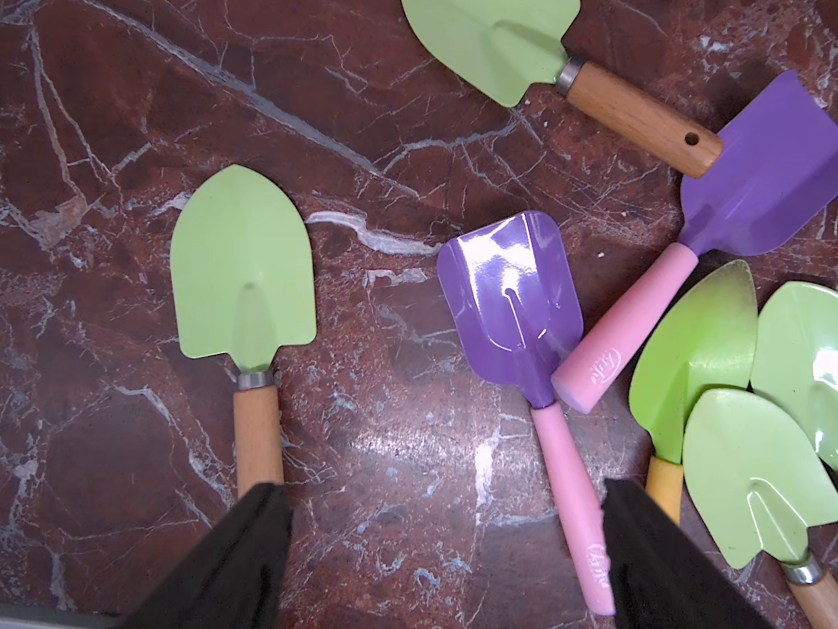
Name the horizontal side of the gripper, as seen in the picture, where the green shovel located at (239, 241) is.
left
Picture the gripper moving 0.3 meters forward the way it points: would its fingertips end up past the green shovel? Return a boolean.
true
